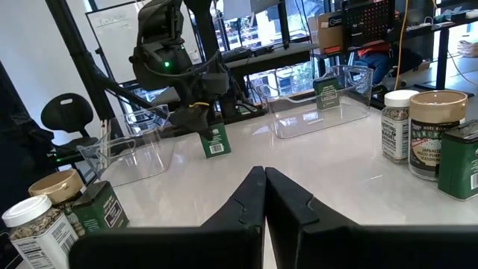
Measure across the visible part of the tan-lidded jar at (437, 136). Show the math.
Real size ≈ 11.5 cm
Edge pixels: (437, 178), (438, 90)
Size in pixels = √((438 - 437)² + (178 - 90)²) = 88 px
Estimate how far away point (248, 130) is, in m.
0.660
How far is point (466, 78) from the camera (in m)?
2.490
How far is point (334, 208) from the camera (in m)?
0.317
